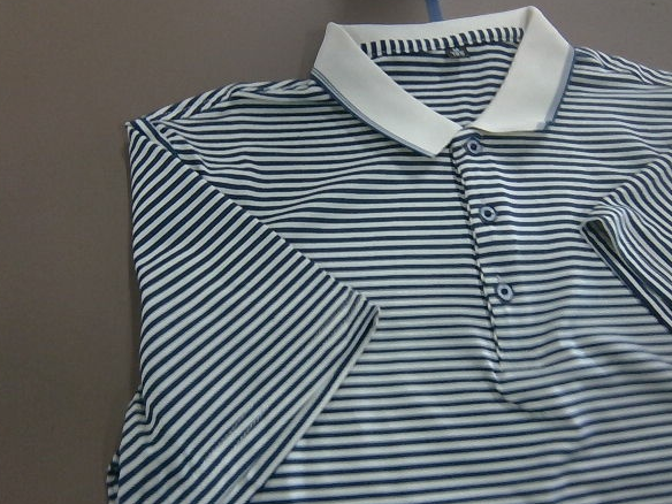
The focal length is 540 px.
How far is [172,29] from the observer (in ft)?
1.233

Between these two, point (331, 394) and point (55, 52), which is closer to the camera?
point (331, 394)

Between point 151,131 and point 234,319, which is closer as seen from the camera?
point 234,319

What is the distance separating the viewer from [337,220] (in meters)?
0.334

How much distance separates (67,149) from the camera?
0.332 meters

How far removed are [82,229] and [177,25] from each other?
0.163 m

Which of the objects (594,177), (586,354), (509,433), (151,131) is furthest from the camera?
(594,177)

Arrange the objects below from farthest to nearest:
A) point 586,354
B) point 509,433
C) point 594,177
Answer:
point 594,177 → point 586,354 → point 509,433

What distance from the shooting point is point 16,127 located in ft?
1.091

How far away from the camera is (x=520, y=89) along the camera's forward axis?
0.399m

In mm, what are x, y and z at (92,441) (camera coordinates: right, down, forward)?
(-126, 98, 274)

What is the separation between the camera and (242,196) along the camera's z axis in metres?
0.333

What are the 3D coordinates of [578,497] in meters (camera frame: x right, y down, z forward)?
(0.132, 0.134, 0.288)

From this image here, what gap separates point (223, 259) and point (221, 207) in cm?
3.4

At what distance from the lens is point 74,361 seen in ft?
0.941

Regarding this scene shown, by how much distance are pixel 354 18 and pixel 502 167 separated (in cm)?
15.5

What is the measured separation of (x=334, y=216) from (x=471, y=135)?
0.118 meters

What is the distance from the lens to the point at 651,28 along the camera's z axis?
442mm

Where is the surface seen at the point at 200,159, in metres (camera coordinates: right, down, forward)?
(-0.085, -0.058, 0.338)

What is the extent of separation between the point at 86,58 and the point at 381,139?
204 millimetres

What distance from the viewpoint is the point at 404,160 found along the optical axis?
35.8 cm

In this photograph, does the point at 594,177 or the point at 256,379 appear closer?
the point at 256,379

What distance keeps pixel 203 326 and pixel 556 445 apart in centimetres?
20.7
